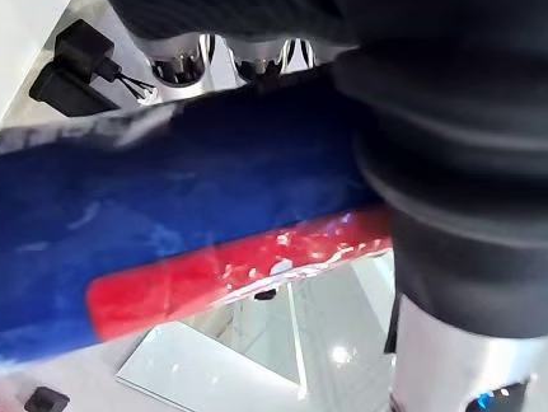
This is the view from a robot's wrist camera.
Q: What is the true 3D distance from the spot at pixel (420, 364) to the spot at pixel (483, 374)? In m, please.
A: 0.010
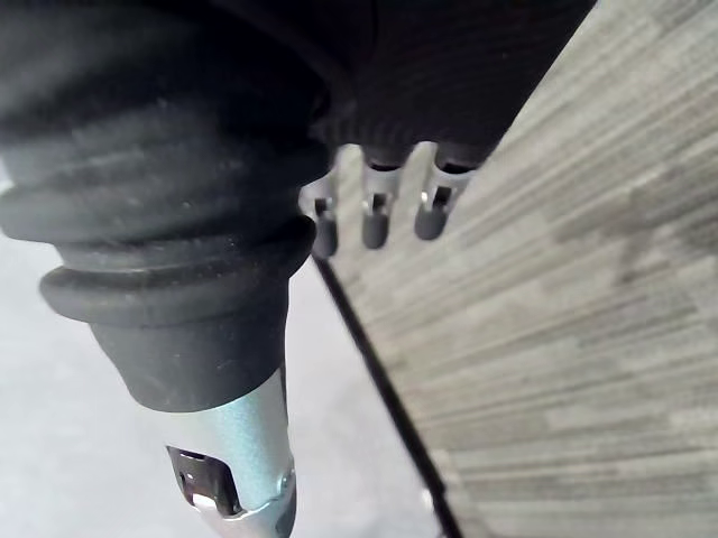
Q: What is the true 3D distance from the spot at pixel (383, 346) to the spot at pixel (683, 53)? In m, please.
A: 0.671
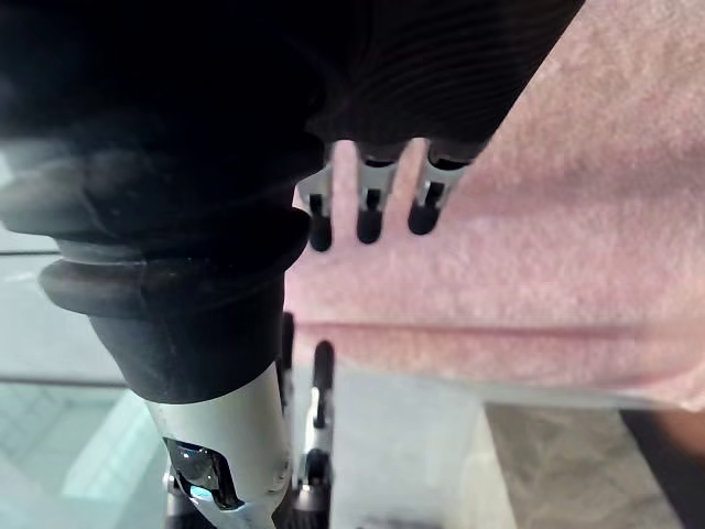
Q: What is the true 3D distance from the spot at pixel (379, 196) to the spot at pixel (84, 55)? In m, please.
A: 0.142
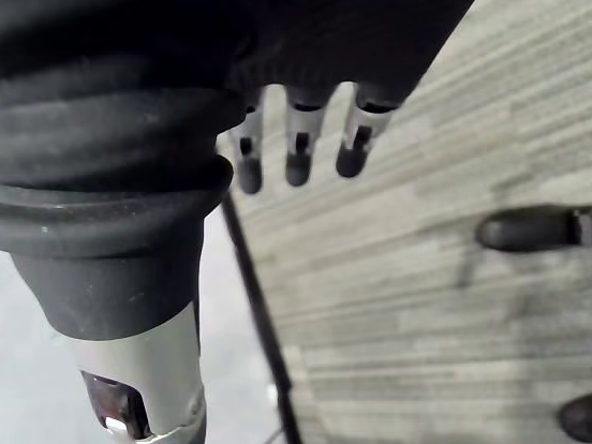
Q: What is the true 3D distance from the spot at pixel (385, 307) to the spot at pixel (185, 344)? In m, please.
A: 0.584
